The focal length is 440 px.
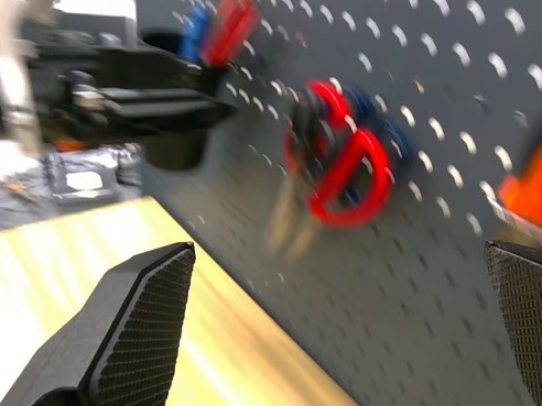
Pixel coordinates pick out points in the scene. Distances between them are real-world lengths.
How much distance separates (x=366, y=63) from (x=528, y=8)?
0.103m

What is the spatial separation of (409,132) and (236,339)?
0.290 meters

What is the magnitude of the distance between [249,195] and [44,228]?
1.051ft

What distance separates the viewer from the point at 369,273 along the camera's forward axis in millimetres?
334

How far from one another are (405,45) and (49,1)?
19.0 centimetres

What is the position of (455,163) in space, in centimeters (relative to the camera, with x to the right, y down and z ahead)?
(10.6, -2.3, 24.4)

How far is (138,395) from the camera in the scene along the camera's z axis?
0.234ft

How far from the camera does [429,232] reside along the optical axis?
27.3 centimetres

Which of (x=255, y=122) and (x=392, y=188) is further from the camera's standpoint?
(x=255, y=122)

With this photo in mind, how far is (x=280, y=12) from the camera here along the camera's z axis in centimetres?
33.7

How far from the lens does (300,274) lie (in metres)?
0.419

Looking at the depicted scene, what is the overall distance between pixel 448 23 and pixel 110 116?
0.191 m

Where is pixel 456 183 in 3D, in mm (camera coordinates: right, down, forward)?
(108, -12, 247)

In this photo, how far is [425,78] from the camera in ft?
0.814

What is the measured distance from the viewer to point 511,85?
21.1 centimetres

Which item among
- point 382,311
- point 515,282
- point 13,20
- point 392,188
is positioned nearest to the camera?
point 515,282

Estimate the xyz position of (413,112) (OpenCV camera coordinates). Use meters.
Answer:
(0.087, -0.055, 0.261)

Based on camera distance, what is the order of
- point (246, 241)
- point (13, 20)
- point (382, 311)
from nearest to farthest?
point (13, 20) < point (382, 311) < point (246, 241)

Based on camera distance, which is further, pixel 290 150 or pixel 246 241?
pixel 246 241

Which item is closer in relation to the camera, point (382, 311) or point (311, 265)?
point (382, 311)

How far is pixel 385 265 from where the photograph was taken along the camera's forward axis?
316 millimetres

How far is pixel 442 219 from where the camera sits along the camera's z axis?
10.30 inches

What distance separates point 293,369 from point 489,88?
1.034ft
